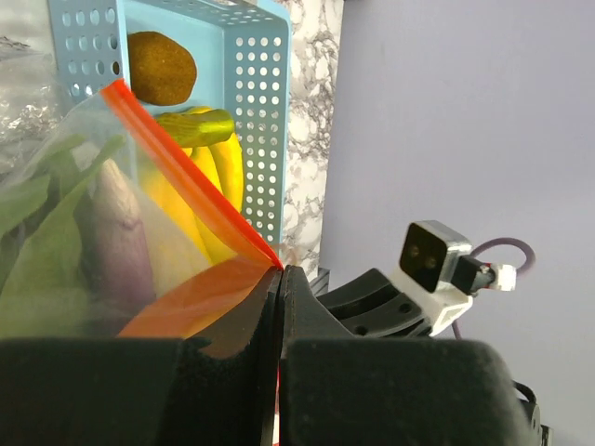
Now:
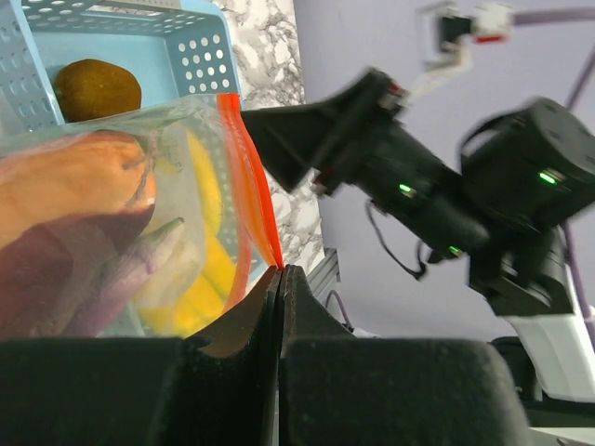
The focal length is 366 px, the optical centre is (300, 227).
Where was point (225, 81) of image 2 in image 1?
[275, 84]
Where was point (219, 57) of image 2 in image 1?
[276, 59]
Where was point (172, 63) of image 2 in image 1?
[225, 55]
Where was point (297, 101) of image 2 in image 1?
[325, 119]
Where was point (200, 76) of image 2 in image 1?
[251, 74]
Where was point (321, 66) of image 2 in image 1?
[354, 90]
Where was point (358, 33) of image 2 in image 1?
[397, 68]
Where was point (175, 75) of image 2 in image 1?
[225, 67]
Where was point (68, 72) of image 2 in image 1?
[133, 39]
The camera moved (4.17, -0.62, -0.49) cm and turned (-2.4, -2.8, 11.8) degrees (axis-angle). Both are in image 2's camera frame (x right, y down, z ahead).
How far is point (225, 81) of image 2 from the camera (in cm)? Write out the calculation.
Match in image 1: (275, 84)
Lens distortion: small
With the camera's turn undone = (275, 84) rotated by (2.4, 2.8, -11.8) degrees = (262, 73)
Disparity in x = 262 − 225 = 37 px
Pixels from centre = 262 − 300 = -38 px
Depth = (focal length × move right − pixels from centre × move ahead) ÷ disparity = (366 × 4.17 − (-38) × (-0.49)) ÷ 37 = (1526.22 − 18.62) ÷ 37 = 1507.6 ÷ 37 = 40.7 cm
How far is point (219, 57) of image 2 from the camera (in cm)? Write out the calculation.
Match in image 1: (276, 59)
Lens distortion: small
With the camera's turn undone = (276, 59) rotated by (2.4, 2.8, -11.8) degrees = (258, 48)
Disparity in x = 258 − 219 = 39 px
Pixels from centre = 258 − 300 = -42 px
Depth = (focal length × move right − pixels from centre × move ahead) ÷ disparity = (366 × 4.17 − (-42) × (-0.49)) ÷ 39 = (1526.22 − 20.58) ÷ 39 = 1505.64 ÷ 39 = 38.6 cm
